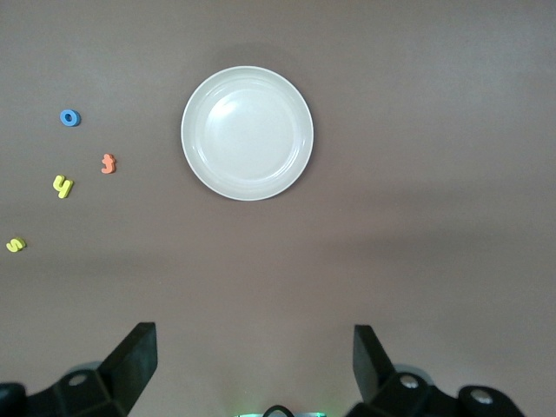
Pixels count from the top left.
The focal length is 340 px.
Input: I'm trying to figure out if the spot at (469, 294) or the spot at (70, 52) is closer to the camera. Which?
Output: The spot at (70, 52)
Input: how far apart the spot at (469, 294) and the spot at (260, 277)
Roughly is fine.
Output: About 15 in
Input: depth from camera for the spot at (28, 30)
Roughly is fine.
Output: About 19 in
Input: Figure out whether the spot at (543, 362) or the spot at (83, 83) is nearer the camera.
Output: The spot at (83, 83)
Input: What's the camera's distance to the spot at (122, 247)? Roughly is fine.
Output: About 23 in
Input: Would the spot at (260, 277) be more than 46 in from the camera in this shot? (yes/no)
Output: No
